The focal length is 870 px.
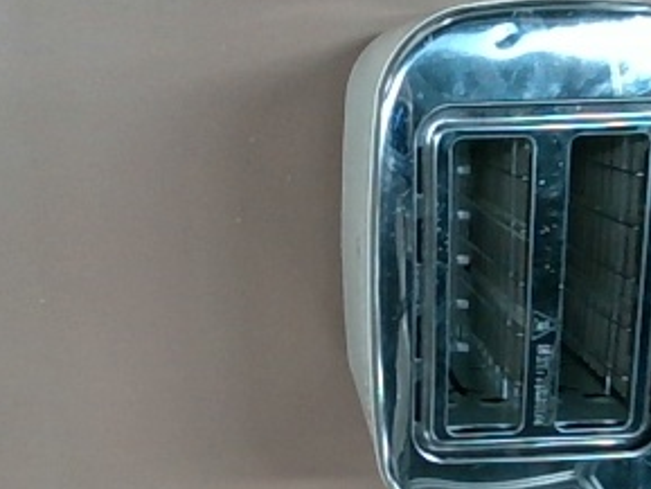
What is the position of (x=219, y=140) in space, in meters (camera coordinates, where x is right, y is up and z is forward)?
(-0.068, 0.065, 0.556)

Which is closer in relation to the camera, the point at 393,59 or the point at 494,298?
the point at 393,59

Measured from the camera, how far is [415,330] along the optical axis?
0.404m

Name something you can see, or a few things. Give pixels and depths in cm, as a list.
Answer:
- toaster [544, 262]: 40.2 cm

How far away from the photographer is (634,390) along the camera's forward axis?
419mm

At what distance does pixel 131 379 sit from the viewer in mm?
582

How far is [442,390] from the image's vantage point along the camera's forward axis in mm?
412

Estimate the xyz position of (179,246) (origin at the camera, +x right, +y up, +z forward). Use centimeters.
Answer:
(-9.6, -0.2, 56.7)

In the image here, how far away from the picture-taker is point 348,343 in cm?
58.3

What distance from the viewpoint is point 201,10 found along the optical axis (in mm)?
540

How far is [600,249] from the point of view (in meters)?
0.445

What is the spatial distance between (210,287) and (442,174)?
23.2cm

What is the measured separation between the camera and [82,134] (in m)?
0.549

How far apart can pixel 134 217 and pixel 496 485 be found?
0.284 meters

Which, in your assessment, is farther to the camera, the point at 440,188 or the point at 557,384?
the point at 557,384

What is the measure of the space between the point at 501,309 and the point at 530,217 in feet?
0.219

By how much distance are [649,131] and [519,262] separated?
8.0 cm

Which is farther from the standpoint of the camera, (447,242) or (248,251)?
(248,251)
